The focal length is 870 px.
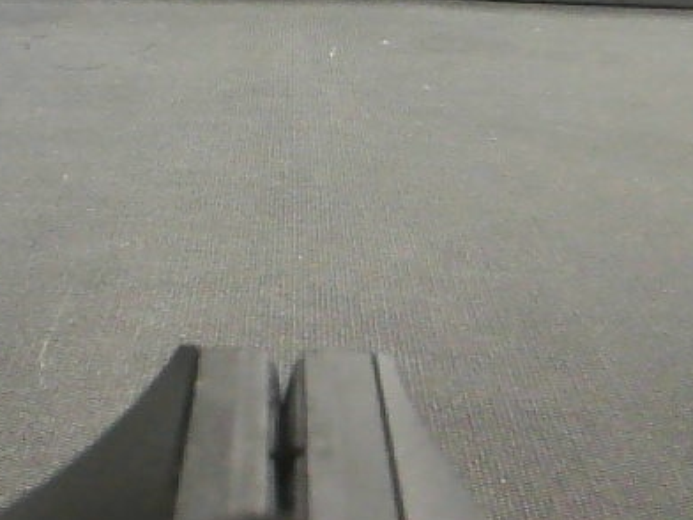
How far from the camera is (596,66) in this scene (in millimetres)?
760

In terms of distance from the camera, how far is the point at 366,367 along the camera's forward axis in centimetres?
11.3

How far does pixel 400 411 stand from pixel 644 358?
302 millimetres

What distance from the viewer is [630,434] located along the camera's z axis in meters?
0.335

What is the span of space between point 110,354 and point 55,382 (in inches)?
1.03

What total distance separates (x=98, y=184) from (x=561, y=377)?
0.908 ft

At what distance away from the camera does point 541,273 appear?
17.27 inches

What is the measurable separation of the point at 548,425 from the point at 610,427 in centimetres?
2.3

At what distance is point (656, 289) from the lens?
43.6 cm

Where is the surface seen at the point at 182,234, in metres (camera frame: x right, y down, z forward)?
(-0.084, -0.013, 0.446)

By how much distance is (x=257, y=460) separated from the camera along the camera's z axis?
92 millimetres

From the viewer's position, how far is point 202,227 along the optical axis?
0.453 meters

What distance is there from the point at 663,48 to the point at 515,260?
1.545 feet

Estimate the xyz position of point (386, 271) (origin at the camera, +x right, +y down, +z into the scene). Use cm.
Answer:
(1.9, 0.5, 42.7)

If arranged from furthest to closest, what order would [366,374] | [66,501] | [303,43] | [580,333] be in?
1. [303,43]
2. [580,333]
3. [366,374]
4. [66,501]

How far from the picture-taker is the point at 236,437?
94 millimetres

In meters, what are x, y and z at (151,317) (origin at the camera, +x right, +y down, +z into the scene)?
(-0.085, 0.025, 0.375)

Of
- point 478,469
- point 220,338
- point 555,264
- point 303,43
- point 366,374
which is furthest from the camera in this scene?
point 303,43

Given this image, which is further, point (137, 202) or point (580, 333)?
point (137, 202)

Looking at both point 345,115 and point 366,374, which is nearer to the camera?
point 366,374

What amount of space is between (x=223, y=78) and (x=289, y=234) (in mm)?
263

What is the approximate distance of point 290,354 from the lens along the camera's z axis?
35.9 cm

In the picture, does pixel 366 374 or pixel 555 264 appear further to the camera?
pixel 555 264
